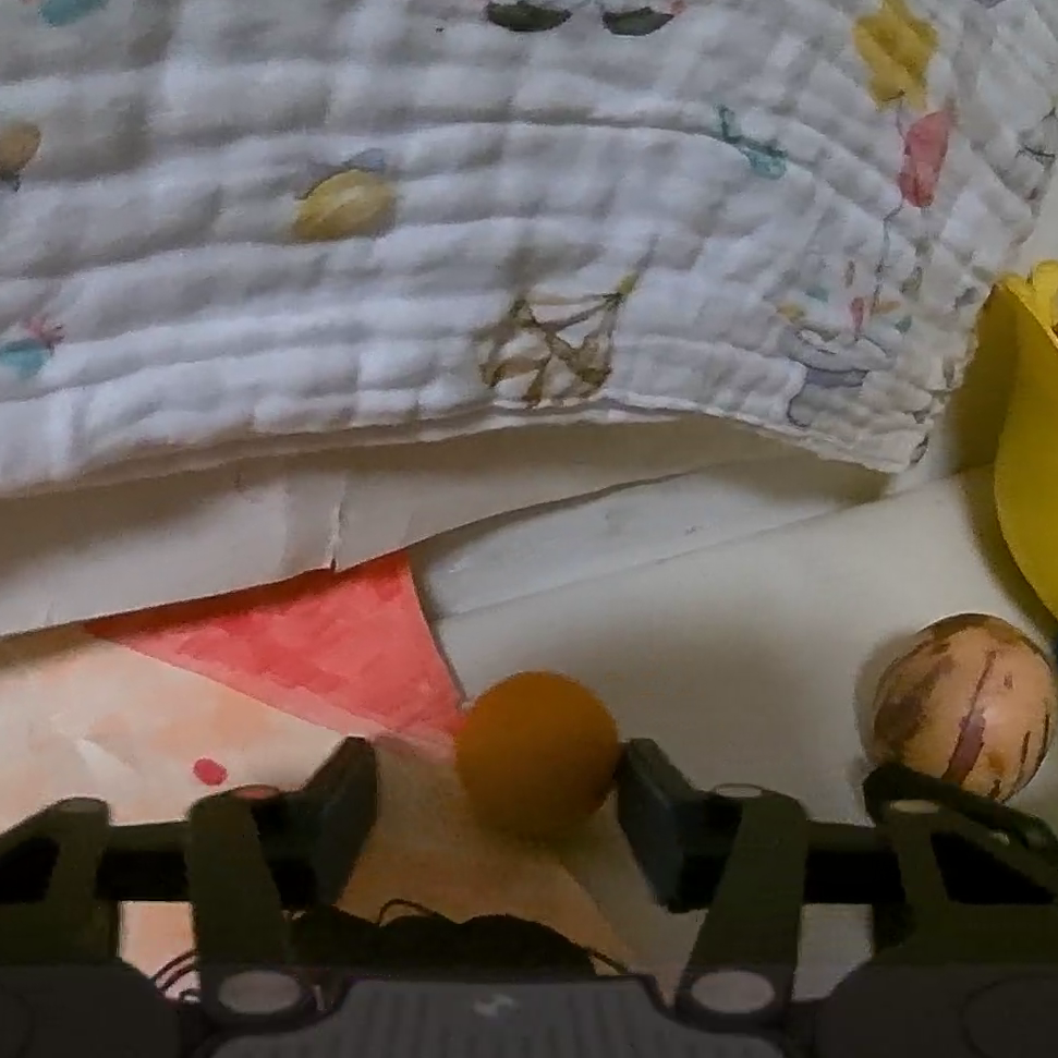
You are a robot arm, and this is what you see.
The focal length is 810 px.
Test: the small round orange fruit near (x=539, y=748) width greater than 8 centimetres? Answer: No.
